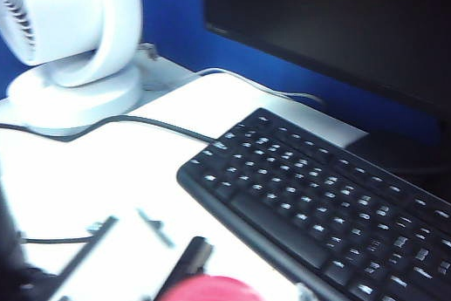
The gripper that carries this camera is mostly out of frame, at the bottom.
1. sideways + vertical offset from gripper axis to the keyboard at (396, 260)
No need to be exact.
right 154 mm, down 180 mm
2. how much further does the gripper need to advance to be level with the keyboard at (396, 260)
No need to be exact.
about 180 mm
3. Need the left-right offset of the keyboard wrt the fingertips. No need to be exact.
right 154 mm
